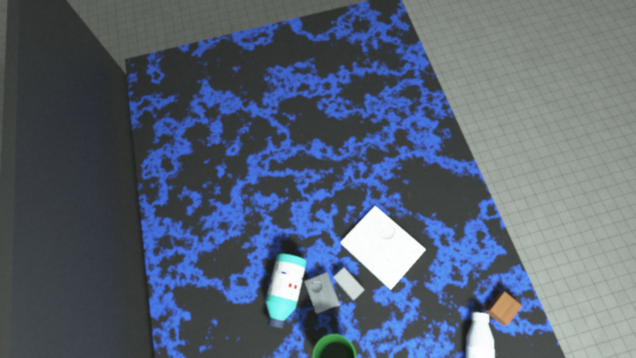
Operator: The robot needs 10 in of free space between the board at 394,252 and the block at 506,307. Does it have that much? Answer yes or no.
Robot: no
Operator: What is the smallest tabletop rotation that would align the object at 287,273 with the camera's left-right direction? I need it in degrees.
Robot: 77
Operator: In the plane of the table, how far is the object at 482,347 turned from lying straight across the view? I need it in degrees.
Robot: 81
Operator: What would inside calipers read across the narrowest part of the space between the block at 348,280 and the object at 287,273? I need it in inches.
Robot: 2
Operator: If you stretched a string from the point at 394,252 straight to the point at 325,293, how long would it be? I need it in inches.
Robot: 6
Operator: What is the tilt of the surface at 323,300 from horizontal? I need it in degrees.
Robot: 0
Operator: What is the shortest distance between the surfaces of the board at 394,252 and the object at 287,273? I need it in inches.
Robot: 3
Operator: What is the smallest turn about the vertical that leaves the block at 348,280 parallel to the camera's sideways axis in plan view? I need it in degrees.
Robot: 49
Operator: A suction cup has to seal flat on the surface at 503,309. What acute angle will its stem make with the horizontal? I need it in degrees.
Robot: 90
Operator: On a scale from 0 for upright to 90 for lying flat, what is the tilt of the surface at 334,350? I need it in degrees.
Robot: 90
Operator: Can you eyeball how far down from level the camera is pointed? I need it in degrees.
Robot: 68
